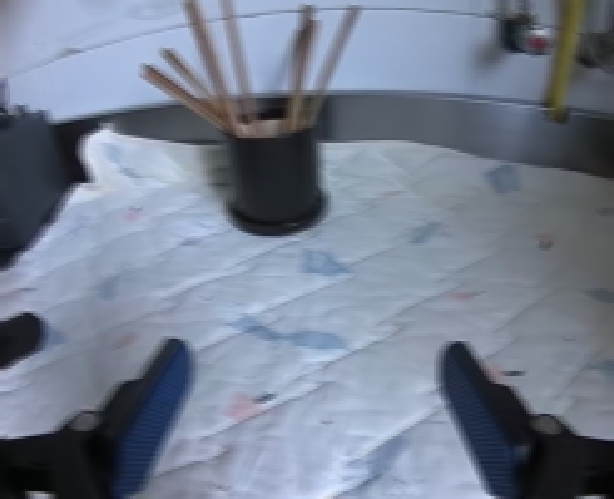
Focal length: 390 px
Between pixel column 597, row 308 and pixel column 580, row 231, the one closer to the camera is pixel column 597, row 308.
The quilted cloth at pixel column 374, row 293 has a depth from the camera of 13 in.
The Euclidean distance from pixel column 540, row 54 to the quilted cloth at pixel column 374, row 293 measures 12 in.
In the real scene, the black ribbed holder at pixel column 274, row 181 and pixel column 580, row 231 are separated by 14 in, point to point.
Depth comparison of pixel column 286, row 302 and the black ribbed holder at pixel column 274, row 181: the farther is the black ribbed holder at pixel column 274, row 181.
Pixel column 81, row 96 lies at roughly 20 in from the camera.
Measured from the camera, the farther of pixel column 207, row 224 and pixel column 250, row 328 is pixel column 207, row 224.
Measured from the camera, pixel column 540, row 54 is 13 in away.
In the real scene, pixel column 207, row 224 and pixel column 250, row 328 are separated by 7 in, point to point.
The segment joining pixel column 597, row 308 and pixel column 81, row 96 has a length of 29 in.
